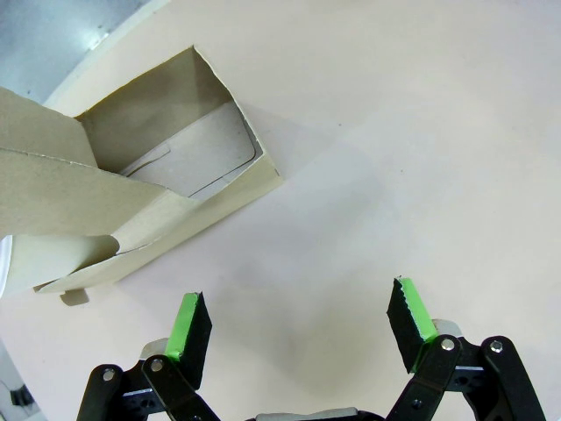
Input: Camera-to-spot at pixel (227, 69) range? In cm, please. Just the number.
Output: 25.4
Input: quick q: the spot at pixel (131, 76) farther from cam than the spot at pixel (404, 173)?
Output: yes
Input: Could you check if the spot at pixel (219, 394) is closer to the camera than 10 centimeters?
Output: no
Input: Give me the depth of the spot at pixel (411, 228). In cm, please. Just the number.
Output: 22.6
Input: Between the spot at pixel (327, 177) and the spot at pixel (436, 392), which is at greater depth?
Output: spot at pixel (327, 177)
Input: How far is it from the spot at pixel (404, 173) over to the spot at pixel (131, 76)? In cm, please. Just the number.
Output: 26.6
